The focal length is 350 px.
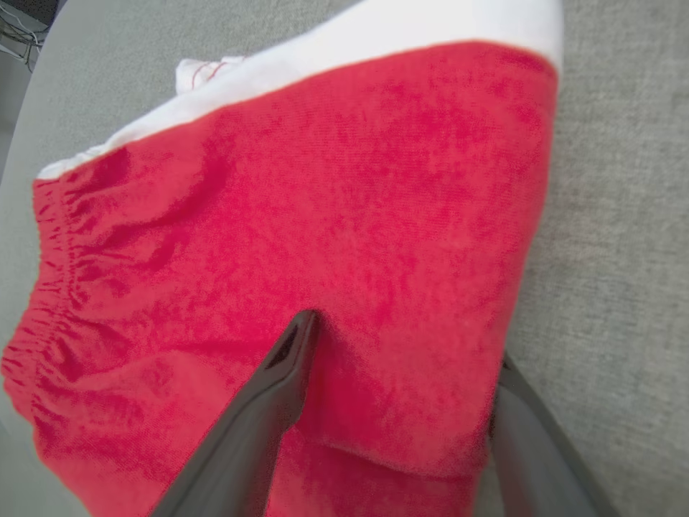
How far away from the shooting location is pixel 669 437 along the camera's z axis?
65 mm

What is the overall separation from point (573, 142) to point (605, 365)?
5.5 centimetres

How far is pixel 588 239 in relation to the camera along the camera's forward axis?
0.079 metres

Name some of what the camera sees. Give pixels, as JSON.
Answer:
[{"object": "garment", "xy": [352, 179]}]

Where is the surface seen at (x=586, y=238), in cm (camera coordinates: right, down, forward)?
(5.8, -0.5, 7.9)

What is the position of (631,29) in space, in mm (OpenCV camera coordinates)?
(74, -60, 82)

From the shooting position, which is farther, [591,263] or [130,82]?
[130,82]

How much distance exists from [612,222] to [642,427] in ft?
0.149

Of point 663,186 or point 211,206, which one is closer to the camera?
point 663,186

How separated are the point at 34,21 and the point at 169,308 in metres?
1.600

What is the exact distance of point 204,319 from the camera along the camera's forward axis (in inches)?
5.55

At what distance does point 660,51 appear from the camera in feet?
0.253

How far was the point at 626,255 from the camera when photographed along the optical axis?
74 millimetres

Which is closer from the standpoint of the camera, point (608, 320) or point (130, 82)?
point (608, 320)

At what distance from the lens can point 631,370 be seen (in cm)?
7.1

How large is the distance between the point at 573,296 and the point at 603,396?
23mm

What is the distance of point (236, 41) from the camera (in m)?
0.181

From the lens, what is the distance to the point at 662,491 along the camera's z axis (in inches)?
2.54
